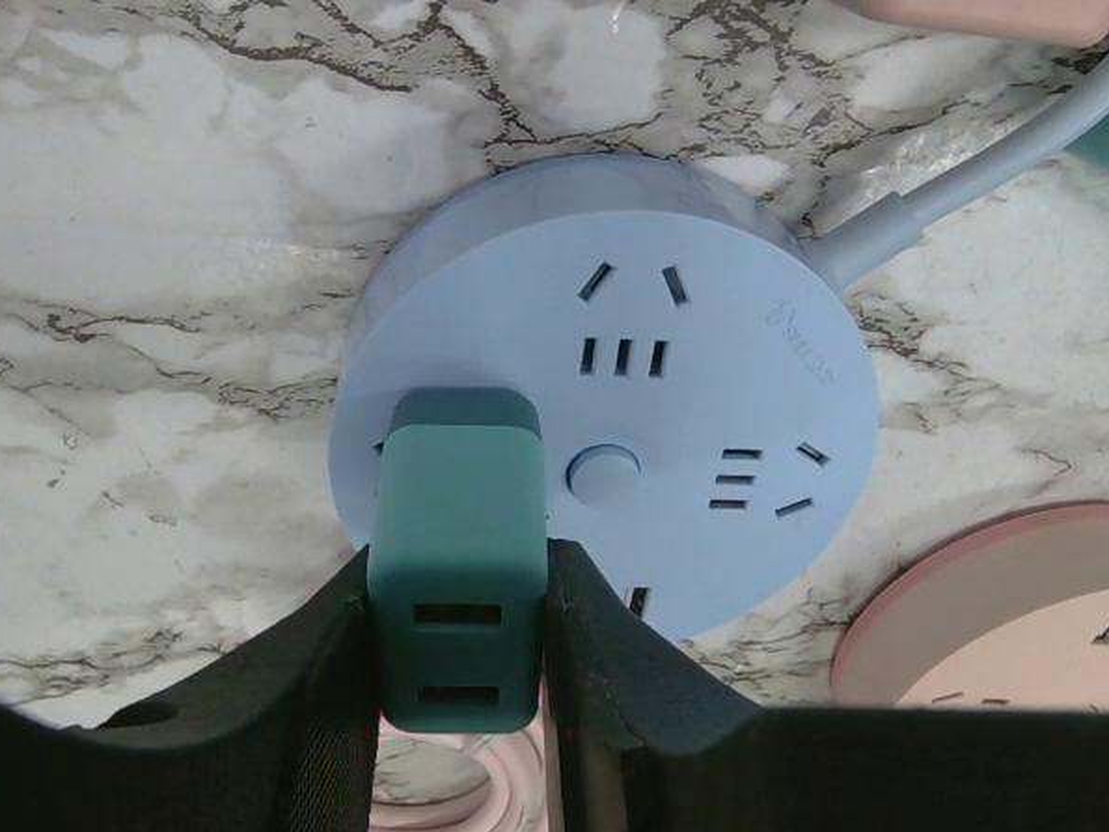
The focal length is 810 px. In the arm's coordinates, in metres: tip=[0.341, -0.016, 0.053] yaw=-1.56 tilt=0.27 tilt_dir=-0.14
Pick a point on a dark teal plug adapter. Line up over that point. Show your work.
Dark teal plug adapter: at (459, 560)
Where the gripper would land: (467, 558)
Error right in the picture ≈ -0.001 m
Error up in the picture ≈ 0.023 m
Picture right, in the arm's axes = (cos(yaw), sin(yaw)) = (cos(-1.56), sin(-1.56)) = (0.011, -1.000)
Picture up, in the arm's axes = (-sin(yaw), cos(yaw)) = (1.000, 0.011)
Move = error right × picture right + error up × picture up = -0.001 × (0.011, -1.000) + 0.023 × (1.000, 0.011) = (0.023, 0.001) m
Goal = tip + move = (0.341, -0.016) + (0.023, 0.001) = (0.364, -0.015) m
Distance to move = √(0.023² + 0.001²) = 0.023 m
Lined up to begin with (within 0.02 m)? 0.023 ≥ 0.02, so no
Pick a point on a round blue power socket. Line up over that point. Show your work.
Round blue power socket: at (679, 402)
Where the gripper would land: (467, 558)
Error right in the picture ≈ 0.039 m
Error up in the picture ≈ 0.024 m
Picture right, in the arm's axes = (cos(yaw), sin(yaw)) = (cos(-1.56), sin(-1.56)) = (0.011, -1.000)
Picture up, in the arm's axes = (-sin(yaw), cos(yaw)) = (1.000, 0.011)
Move = error right × picture right + error up × picture up = 0.039 × (0.011, -1.000) + 0.024 × (1.000, 0.011) = (0.024, -0.039) m
Goal = tip + move = (0.341, -0.016) + (0.024, -0.039) = (0.365, -0.055) m
Distance to move = √(0.024² + (-0.039)²) = 0.046 m
Lined up to begin with (within 0.02 m)? 0.046 ≥ 0.02, so no
